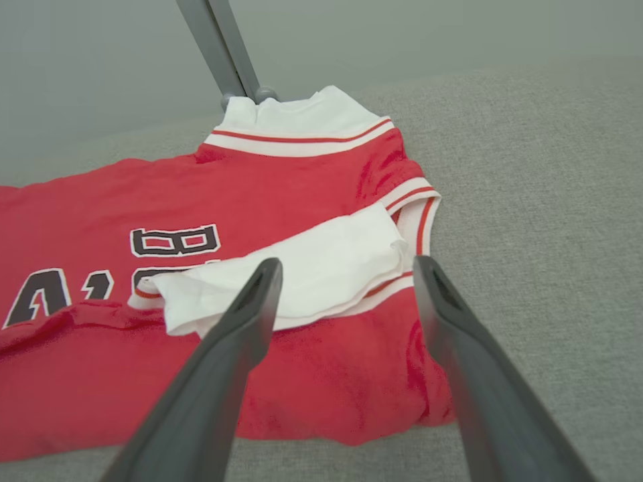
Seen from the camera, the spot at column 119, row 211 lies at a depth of 0.268 meters.
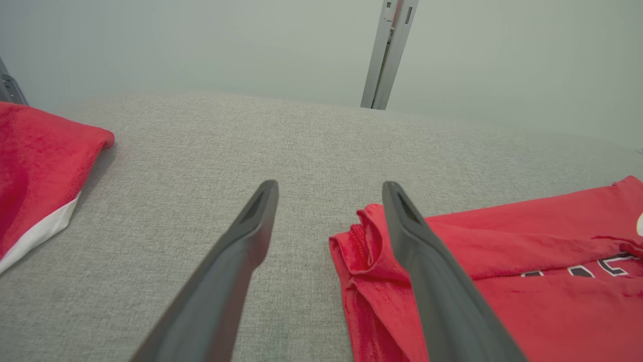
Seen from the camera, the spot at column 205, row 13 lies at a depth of 0.582 meters.
